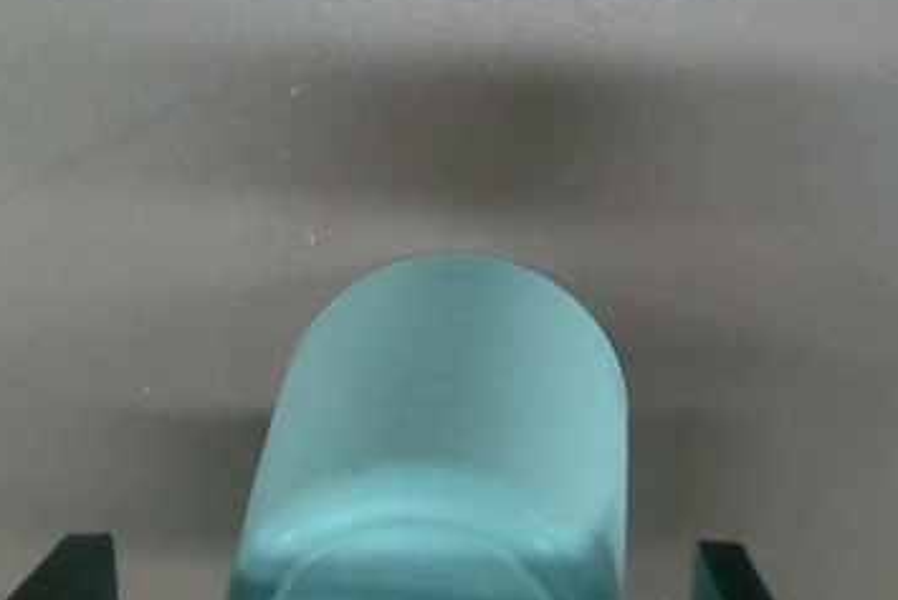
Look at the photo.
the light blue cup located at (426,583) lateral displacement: right: 0.3 centimeters
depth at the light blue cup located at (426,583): 13.3 centimeters
